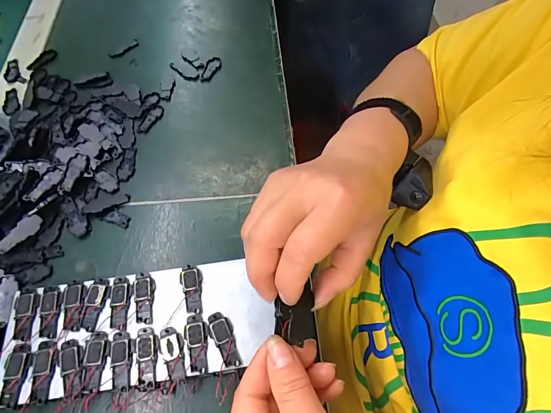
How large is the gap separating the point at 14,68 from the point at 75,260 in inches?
11.15

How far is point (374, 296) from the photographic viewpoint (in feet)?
0.964

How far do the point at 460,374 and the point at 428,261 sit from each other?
7.4cm

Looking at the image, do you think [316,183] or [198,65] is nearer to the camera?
[316,183]

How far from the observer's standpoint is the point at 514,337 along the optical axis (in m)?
0.186

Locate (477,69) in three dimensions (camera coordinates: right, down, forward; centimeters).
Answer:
(16.5, -11.2, 26.6)

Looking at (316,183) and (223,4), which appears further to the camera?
(223,4)

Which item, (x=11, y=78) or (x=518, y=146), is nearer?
(x=518, y=146)

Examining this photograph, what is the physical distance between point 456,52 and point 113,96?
35.2cm

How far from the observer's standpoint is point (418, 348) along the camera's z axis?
0.226 meters

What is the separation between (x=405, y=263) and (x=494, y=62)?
6.74 inches

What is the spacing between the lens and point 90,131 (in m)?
0.331

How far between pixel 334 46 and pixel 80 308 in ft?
1.992

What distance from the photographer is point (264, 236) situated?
18.3 centimetres

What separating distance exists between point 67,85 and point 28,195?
0.161 metres

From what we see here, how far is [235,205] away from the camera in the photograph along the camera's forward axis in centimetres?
30.6

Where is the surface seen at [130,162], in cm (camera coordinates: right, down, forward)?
(-14.7, -4.4, 32.9)

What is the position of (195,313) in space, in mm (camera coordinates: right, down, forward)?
(-60, 80, 245)

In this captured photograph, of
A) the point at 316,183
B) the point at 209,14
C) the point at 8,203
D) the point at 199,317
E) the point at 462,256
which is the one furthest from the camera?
the point at 209,14

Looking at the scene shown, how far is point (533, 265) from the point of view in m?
0.194

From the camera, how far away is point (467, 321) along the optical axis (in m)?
0.207

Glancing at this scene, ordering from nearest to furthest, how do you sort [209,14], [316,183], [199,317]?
1. [316,183]
2. [199,317]
3. [209,14]

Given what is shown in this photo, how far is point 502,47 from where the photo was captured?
0.813 feet
